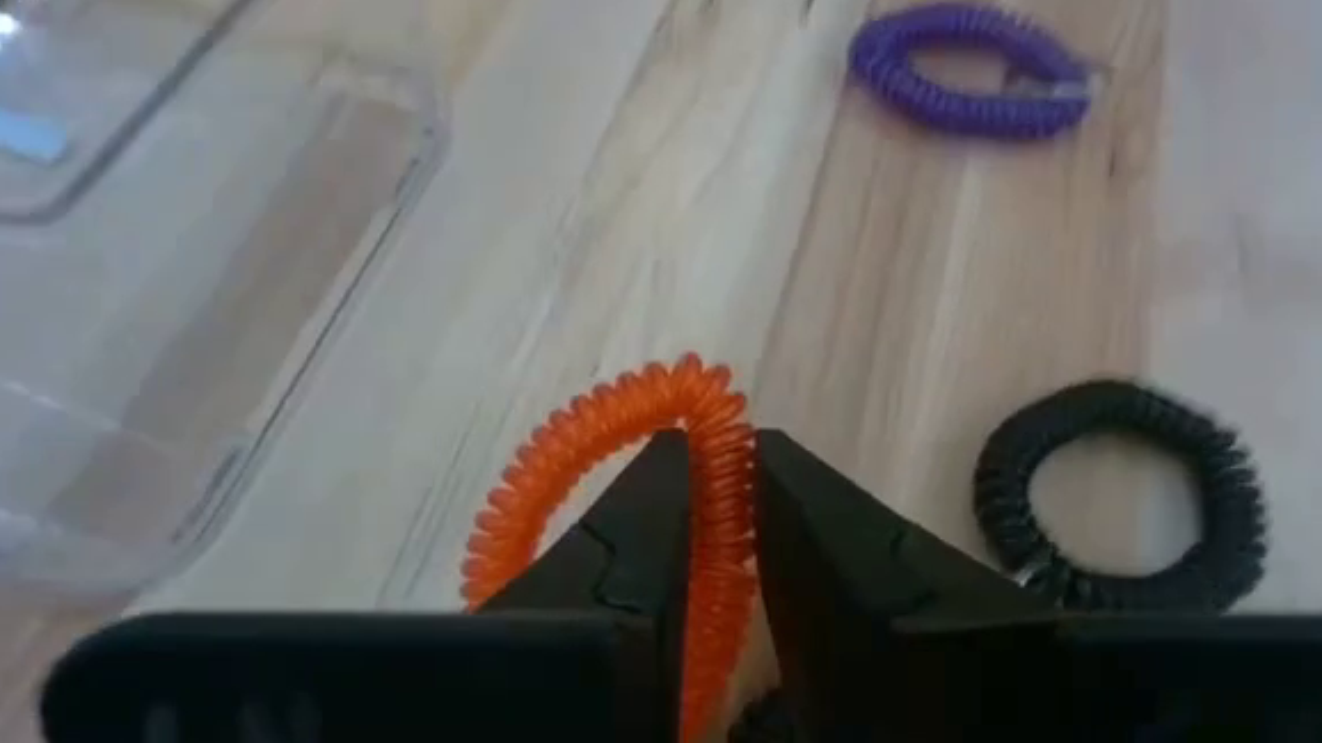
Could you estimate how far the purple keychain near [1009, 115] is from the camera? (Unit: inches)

7.1 in

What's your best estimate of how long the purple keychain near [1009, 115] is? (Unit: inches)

2.4 in

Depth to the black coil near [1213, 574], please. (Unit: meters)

0.129 m

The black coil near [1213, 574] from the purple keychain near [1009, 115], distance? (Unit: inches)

4.3 in

